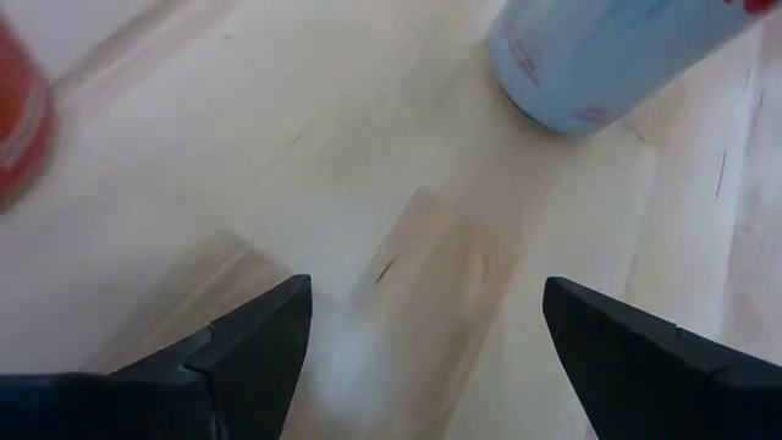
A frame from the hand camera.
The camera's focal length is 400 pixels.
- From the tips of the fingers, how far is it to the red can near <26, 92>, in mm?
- 112 mm.
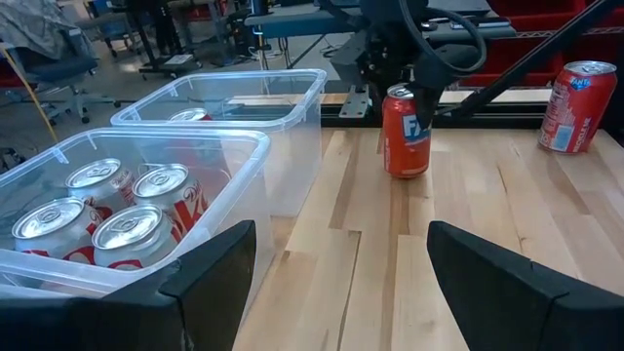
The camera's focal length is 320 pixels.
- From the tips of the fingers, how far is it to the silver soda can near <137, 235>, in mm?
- 206 mm.
